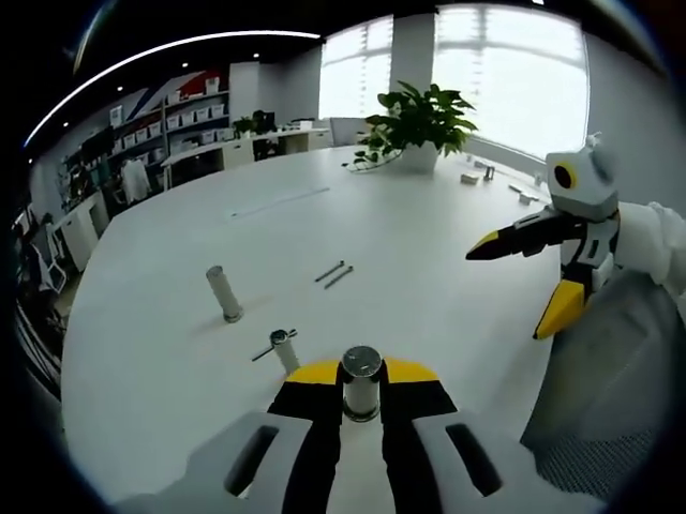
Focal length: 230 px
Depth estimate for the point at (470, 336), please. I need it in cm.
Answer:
21.9
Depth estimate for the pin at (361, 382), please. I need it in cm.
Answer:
10.4
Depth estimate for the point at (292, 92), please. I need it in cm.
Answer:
396.1
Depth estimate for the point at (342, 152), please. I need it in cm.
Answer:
107.9
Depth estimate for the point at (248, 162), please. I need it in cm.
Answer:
248.1
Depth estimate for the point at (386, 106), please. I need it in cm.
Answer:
74.4
